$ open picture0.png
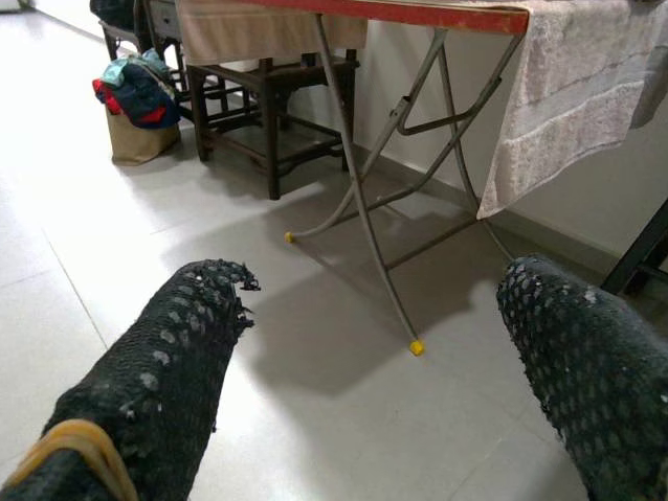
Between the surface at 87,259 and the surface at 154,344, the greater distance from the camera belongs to the surface at 87,259.
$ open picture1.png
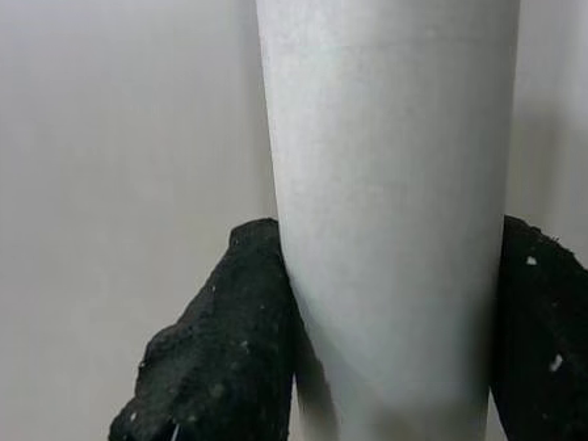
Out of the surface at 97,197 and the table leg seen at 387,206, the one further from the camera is the surface at 97,197.
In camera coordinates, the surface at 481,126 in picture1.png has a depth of 6 centimeters.
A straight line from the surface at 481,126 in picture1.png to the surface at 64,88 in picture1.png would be 16 centimeters long.
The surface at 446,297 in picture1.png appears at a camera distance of 7 centimeters.
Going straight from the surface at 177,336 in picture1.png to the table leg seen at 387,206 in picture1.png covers 3 centimeters.
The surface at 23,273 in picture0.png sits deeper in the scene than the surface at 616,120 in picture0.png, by 51 centimeters.
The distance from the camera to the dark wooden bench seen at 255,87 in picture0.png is 129 centimeters.
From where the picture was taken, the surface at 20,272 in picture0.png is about 119 centimeters away.
